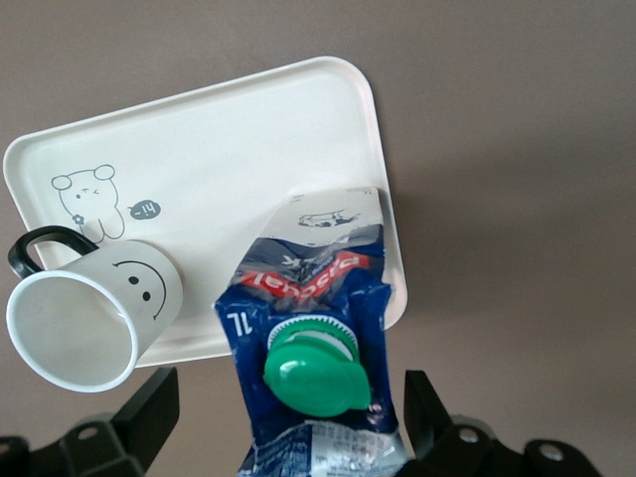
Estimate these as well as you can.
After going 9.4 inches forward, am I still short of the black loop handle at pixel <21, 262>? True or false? false
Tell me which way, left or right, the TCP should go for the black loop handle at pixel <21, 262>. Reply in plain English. To bring the tool in line with the black loop handle at pixel <21, 262>, nudge it left.
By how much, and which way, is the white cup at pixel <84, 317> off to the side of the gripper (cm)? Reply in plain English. Measured left/right from the fingertips, the white cup at pixel <84, 317> sits 18.2 centimeters to the left.
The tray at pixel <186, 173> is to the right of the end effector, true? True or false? false
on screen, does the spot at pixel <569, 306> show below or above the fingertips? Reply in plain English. The spot at pixel <569, 306> appears above the fingertips in the picture.
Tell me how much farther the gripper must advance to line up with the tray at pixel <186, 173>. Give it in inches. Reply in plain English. Only counting the approach direction, the tray at pixel <186, 173> is forward of the fingertip plane by 6.4 inches.
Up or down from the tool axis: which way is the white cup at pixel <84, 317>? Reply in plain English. For pointing at the white cup at pixel <84, 317>, the required vertical shift in the gripper's frame is down.
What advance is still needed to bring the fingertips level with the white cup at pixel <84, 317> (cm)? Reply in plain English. The gripper's remaining advance to be level with the white cup at pixel <84, 317> is 15.1 centimeters.
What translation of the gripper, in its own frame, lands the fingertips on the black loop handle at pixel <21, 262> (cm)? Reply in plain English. Measured from the fingertips in the end effector's frame, the black loop handle at pixel <21, 262> lies 20.0 centimeters to the left, 3.1 centimeters up and 11.1 centimeters forward.
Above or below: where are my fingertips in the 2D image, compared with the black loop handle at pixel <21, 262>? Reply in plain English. The fingertips appear below the black loop handle at pixel <21, 262> in the 2D image.
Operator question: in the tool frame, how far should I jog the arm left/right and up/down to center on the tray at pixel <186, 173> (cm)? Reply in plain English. Aligning the claw with the tray at pixel <186, 173> in the end effector's frame takes 9.7 centimeters to the left and 9.6 centimeters up.
